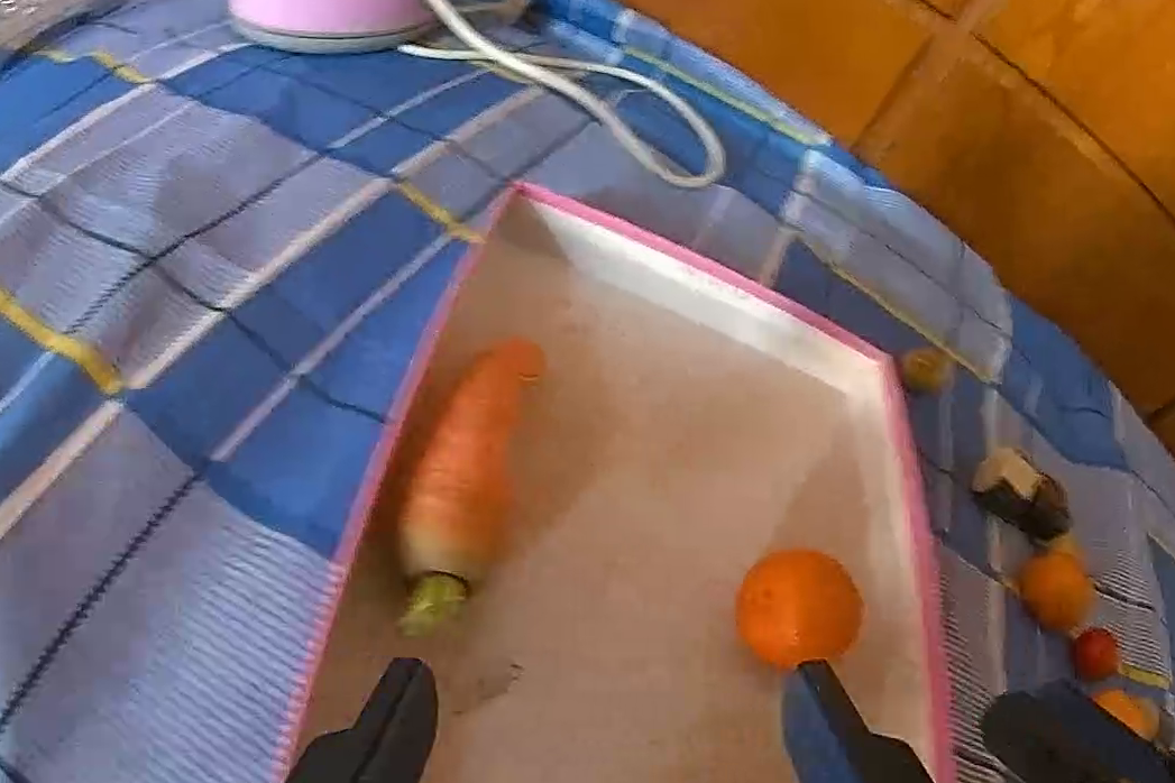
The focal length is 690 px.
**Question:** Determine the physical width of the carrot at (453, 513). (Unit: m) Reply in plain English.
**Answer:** The carrot at (453, 513) is approximately 0.026 metres in width.

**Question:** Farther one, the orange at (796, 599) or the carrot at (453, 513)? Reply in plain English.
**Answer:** Of the orange at (796, 599) and the carrot at (453, 513), the one farther from the camera is the orange.

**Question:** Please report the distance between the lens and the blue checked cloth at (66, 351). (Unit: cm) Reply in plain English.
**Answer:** The z-distance from the camera to the blue checked cloth at (66, 351) is 17.5 centimetres.

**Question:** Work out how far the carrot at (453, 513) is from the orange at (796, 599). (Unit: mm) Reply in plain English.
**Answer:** The distance separating the carrot at (453, 513) and the orange at (796, 599) is roughly 101 millimetres.

